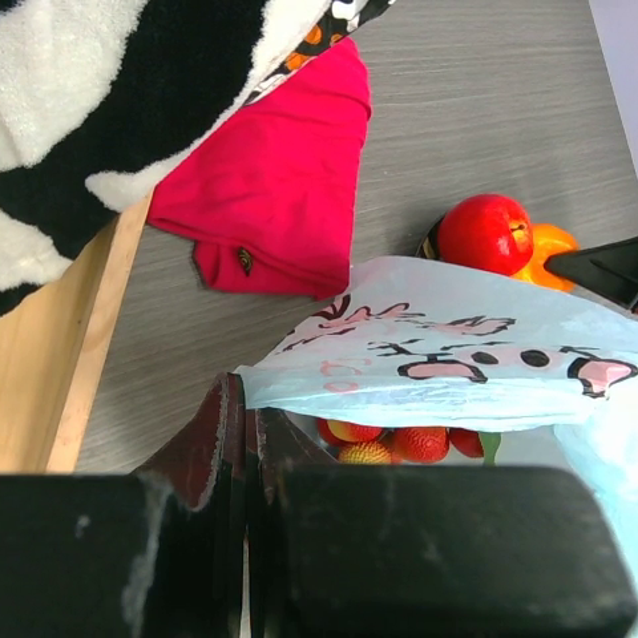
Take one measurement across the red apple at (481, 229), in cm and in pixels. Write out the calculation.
Physical size ≈ 7.9 cm
Edges: (441, 221), (533, 241)
Size in pixels = √((533 - 441)² + (241 - 221)²) = 94 px
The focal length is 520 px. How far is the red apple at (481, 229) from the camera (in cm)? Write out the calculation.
Depth = focal length × physical size / size in pixels = 520 × 7.9 / 94 = 43.7 cm
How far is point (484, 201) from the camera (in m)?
0.447
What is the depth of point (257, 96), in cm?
38.1
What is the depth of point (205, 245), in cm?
39.9
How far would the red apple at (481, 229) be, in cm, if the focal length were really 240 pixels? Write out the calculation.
Depth = focal length × physical size / size in pixels = 240 × 7.9 / 94 = 20.2 cm
